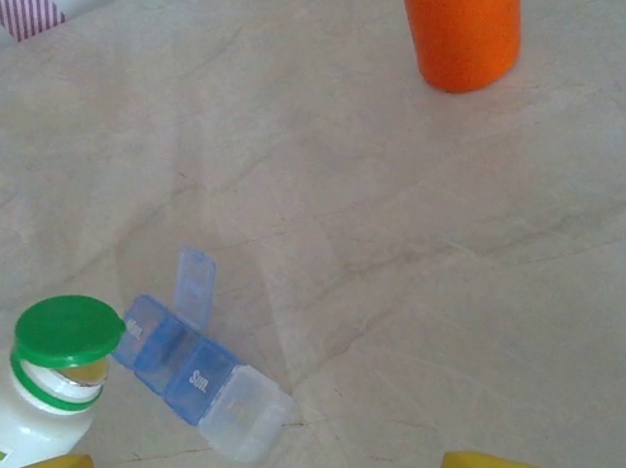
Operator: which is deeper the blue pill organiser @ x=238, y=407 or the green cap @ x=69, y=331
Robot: blue pill organiser
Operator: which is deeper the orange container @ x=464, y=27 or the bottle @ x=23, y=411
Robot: orange container
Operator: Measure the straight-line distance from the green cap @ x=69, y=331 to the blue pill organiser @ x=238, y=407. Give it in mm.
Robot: 87
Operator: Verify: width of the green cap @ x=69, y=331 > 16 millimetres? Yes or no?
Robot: yes
